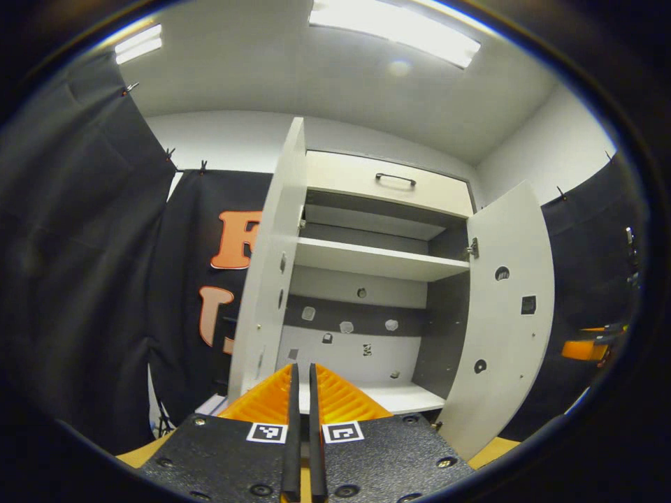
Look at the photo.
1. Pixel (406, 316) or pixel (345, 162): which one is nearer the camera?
Pixel (345, 162), I think.
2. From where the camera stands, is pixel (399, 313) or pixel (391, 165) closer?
I'd say pixel (391, 165).
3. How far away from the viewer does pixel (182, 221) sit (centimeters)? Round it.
It's roughly 69 cm from the lens.
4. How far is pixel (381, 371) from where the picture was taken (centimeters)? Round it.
50 cm or so.
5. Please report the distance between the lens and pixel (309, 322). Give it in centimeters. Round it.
Somewhere near 50 cm.
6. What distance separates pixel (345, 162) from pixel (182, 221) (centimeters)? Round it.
I'd say 67 cm.
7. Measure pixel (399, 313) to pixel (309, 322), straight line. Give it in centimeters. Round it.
My estimate is 23 cm.
